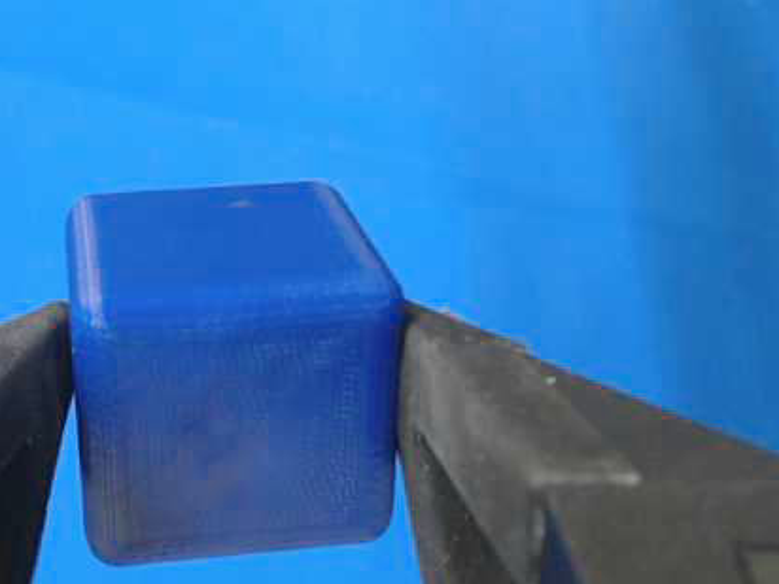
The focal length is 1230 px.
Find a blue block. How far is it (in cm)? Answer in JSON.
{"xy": [231, 365], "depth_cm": 13.7}
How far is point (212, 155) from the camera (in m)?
0.525
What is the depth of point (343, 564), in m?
0.437
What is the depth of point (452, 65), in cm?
58.8
